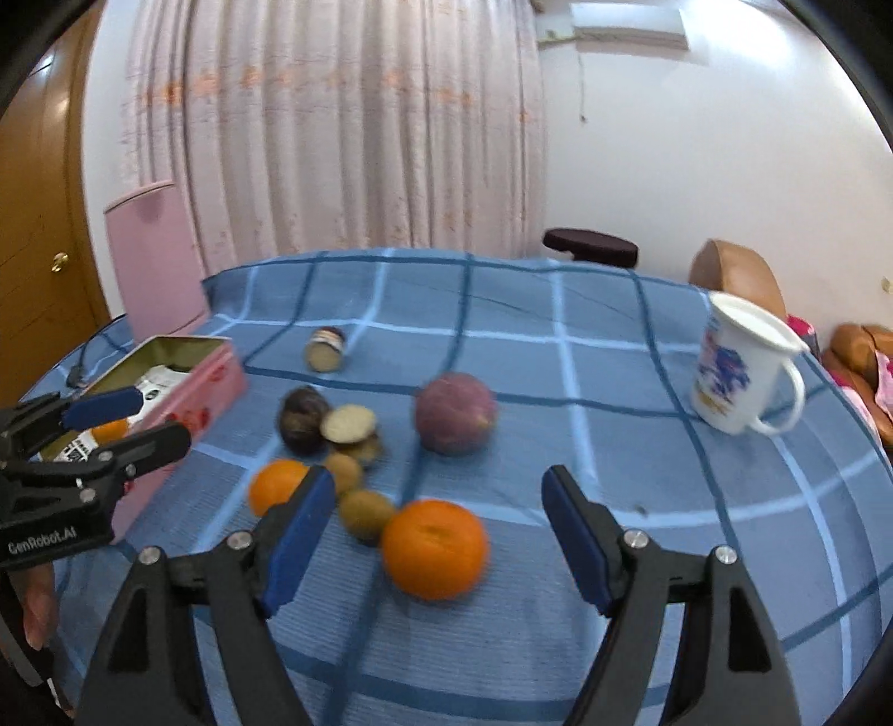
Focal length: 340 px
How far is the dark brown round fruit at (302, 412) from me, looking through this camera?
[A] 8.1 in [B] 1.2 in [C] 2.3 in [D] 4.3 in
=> A
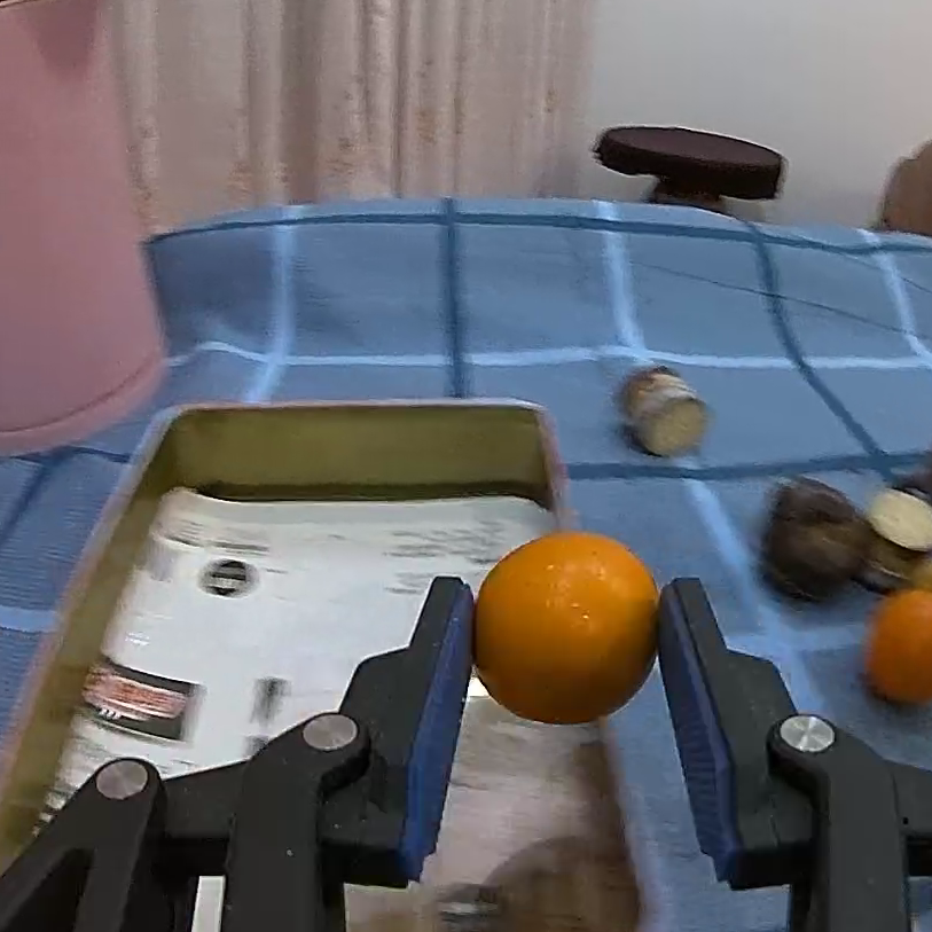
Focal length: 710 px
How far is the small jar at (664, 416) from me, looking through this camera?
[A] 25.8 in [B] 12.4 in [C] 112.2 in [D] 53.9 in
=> B
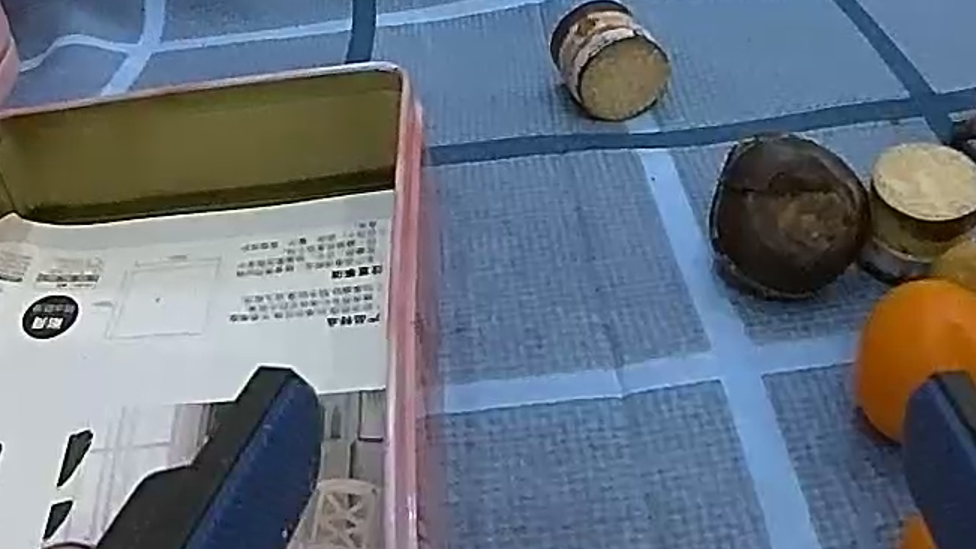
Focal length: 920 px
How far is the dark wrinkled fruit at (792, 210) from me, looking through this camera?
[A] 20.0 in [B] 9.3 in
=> B
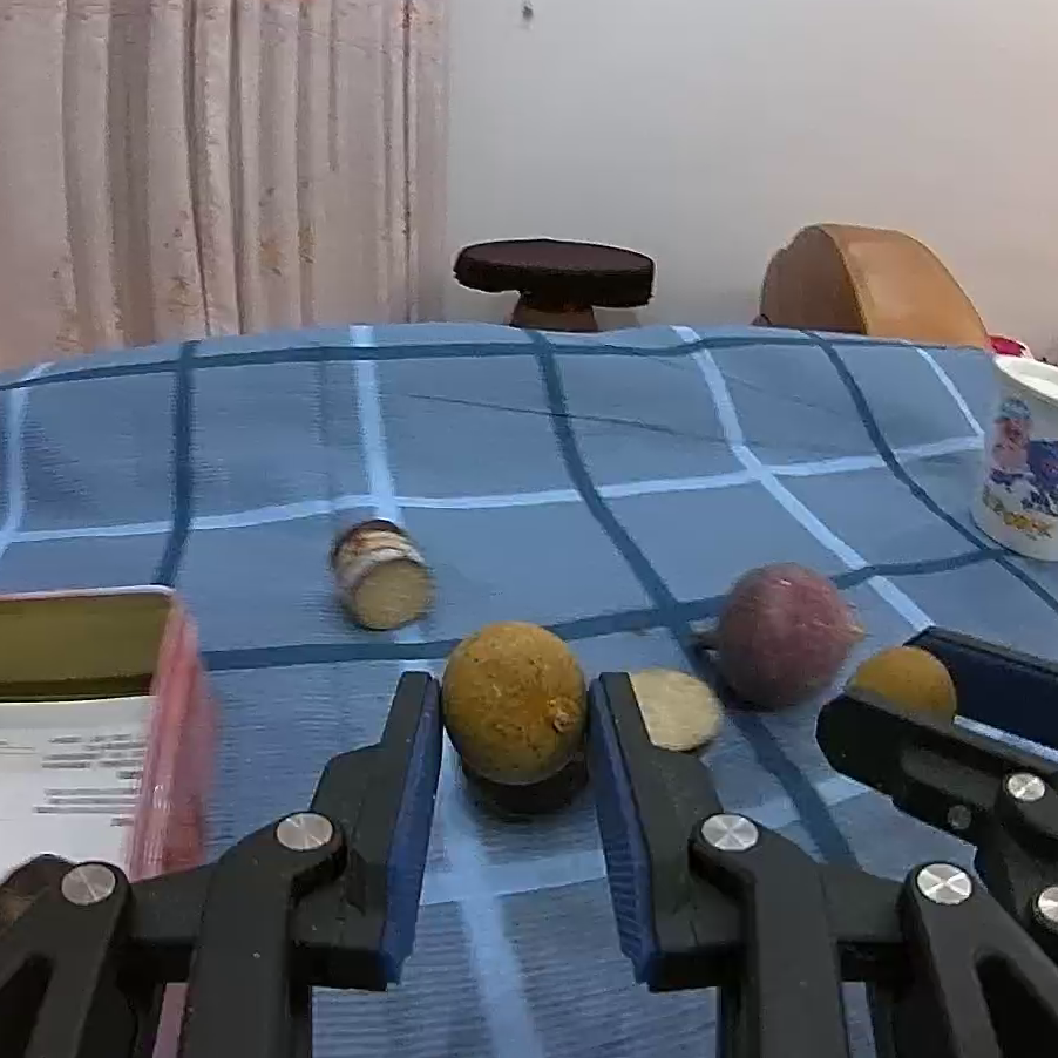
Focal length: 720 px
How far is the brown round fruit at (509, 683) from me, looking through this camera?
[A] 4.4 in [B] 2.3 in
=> A
